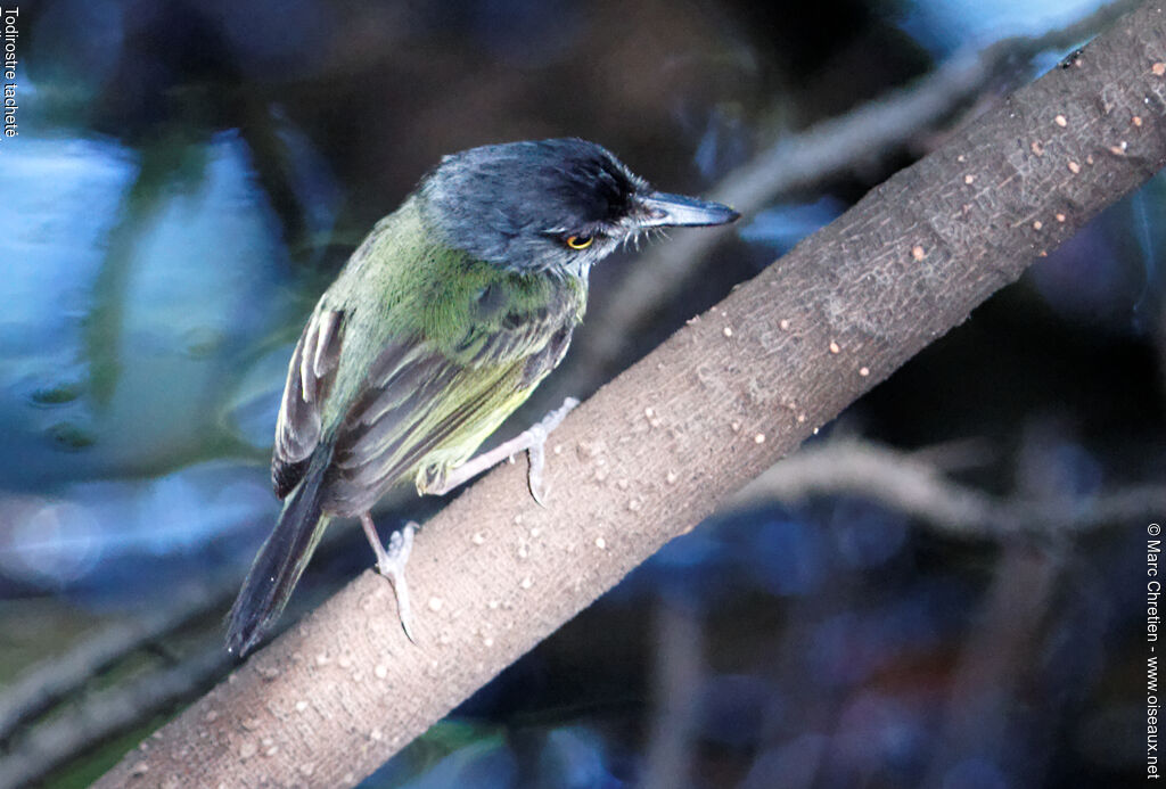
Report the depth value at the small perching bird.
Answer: 14.5 cm
